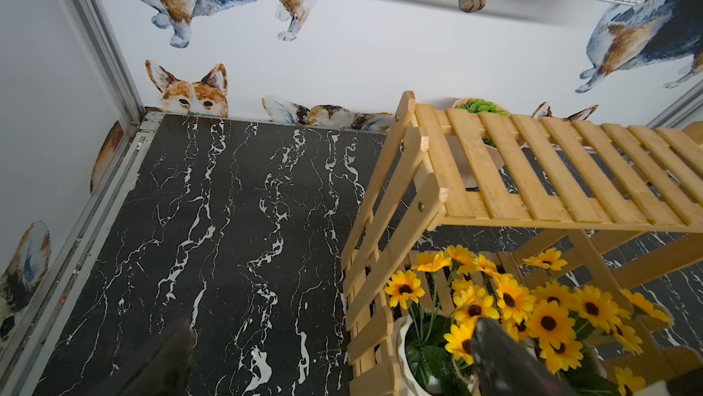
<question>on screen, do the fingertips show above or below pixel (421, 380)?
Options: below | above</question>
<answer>above</answer>
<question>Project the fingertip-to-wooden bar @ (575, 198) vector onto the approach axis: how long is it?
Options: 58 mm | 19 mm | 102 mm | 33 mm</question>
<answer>102 mm</answer>
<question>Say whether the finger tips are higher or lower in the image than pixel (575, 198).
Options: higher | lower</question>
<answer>lower</answer>
